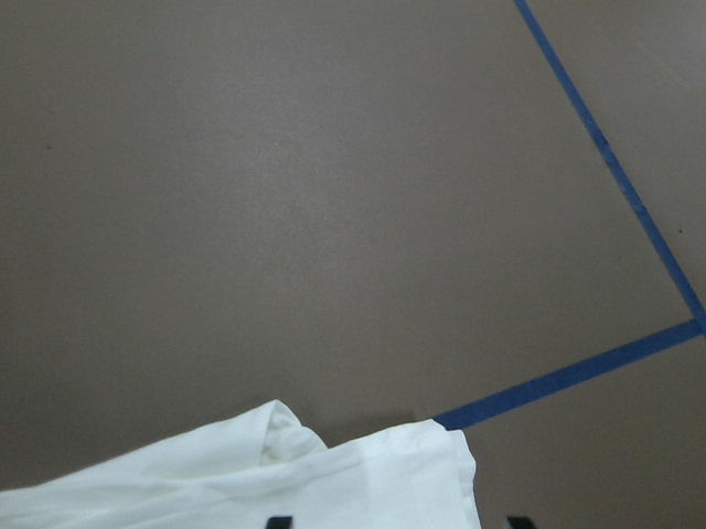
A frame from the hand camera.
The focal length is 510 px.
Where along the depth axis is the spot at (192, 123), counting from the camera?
The spot at (192, 123) is at a depth of 27.5 cm.
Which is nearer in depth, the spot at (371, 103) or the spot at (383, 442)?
Of the spot at (371, 103) and the spot at (383, 442), the lower depth value goes to the spot at (383, 442).
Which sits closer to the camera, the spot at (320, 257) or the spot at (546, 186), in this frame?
Depth-wise, of the spot at (320, 257) and the spot at (546, 186), the nearer is the spot at (320, 257).
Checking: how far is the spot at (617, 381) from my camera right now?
By my estimate, the spot at (617, 381) is 27.2 cm from the camera.
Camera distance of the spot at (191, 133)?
Looking through the camera, the spot at (191, 133) is about 27.3 cm away.
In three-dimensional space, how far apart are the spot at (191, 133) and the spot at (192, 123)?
The direct distance between the spot at (191, 133) and the spot at (192, 123) works out to 0.7 cm.
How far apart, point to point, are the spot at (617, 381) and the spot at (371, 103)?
The spot at (371, 103) lies at a distance from the spot at (617, 381) of about 21.0 cm.
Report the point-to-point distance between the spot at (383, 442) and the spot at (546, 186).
distance from the spot at (383, 442) to the spot at (546, 186) is roughly 18.6 cm
